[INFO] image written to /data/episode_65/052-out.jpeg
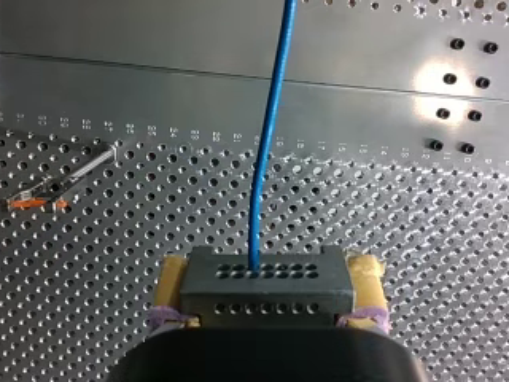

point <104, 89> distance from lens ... 17.4 inches
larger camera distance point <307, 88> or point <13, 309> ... Point <13, 309>
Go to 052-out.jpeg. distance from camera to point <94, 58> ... 17.0 inches
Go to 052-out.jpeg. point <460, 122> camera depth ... 17.5 inches
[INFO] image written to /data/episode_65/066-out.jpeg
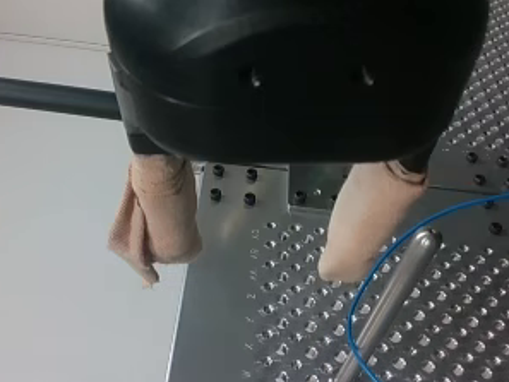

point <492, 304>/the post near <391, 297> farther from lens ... Point <492, 304>
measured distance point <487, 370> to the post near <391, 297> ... 6.2 inches
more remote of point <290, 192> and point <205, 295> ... Point <290, 192>
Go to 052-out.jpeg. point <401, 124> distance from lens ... 17.6 inches
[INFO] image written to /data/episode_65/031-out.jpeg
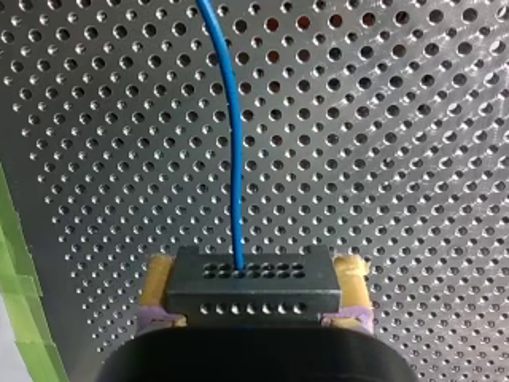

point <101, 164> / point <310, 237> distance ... 7.0 inches
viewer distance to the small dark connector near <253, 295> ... 4.3 inches
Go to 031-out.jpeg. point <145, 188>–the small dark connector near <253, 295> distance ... 11.3 inches
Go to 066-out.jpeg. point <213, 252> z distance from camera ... 15.8 inches
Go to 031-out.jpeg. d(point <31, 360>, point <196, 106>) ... 14.0 inches
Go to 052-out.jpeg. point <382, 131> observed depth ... 17.7 inches
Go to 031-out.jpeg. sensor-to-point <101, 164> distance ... 15.0 inches
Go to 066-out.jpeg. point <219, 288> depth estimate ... 15.0 inches
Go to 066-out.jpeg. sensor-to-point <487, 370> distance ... 14.3 inches
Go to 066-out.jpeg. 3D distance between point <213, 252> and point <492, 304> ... 8.6 inches
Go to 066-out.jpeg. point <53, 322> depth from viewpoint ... 44.5 inches
